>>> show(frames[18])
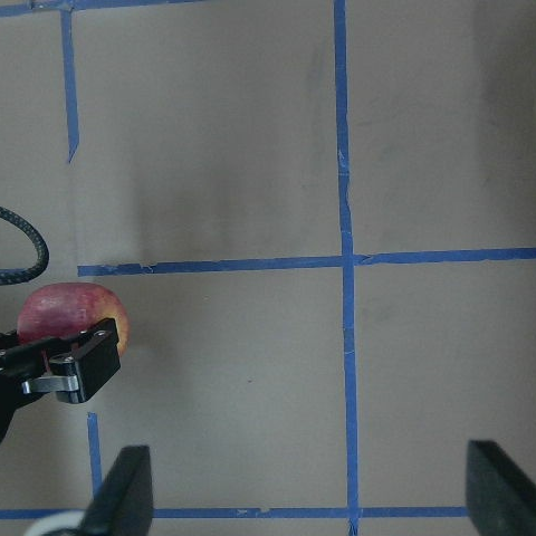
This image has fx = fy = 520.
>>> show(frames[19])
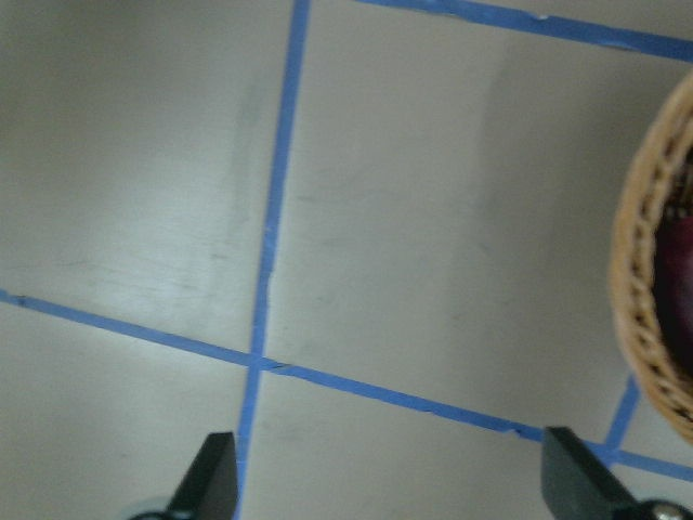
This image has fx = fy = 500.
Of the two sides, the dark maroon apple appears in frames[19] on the right.
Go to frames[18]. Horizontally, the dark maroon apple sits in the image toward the left.
